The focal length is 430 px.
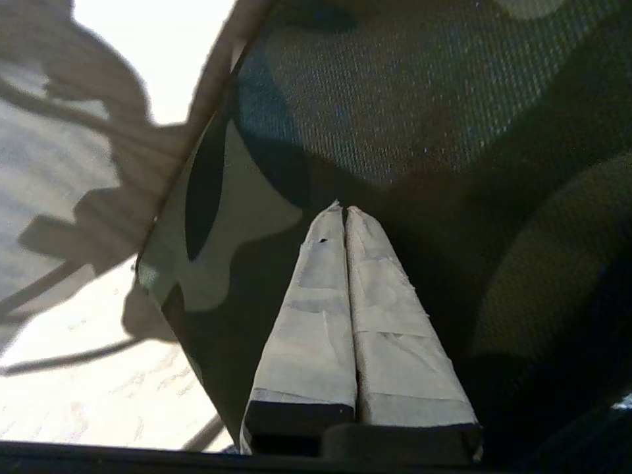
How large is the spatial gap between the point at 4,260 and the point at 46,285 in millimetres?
20

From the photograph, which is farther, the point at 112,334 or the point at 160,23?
the point at 112,334

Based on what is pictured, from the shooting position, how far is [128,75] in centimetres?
17.3

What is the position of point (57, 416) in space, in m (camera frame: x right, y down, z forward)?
(-0.132, 0.092, 0.214)

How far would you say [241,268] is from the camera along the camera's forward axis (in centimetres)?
17.4

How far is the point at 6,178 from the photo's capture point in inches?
6.29

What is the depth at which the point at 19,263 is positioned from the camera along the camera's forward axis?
0.572ft

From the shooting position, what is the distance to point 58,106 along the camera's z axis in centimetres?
16.2

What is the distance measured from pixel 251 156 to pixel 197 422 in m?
0.197

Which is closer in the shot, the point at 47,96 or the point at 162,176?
the point at 47,96

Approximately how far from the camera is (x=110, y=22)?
0.531 feet

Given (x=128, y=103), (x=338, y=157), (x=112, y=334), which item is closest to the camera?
(x=338, y=157)

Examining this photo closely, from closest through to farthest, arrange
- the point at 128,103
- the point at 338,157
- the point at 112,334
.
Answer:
the point at 338,157, the point at 128,103, the point at 112,334

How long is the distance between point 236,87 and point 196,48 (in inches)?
0.95

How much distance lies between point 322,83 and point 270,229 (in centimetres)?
5.7

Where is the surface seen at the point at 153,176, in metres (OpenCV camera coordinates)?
(-0.075, -0.028, 0.197)

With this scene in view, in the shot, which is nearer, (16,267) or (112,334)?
(16,267)

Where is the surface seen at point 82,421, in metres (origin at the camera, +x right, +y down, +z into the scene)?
(-0.125, 0.098, 0.224)

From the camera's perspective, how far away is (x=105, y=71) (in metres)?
0.167

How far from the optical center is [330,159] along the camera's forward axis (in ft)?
0.495

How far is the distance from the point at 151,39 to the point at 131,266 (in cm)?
10.3

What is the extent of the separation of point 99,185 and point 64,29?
0.061m

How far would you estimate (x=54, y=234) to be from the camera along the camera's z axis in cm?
17.9
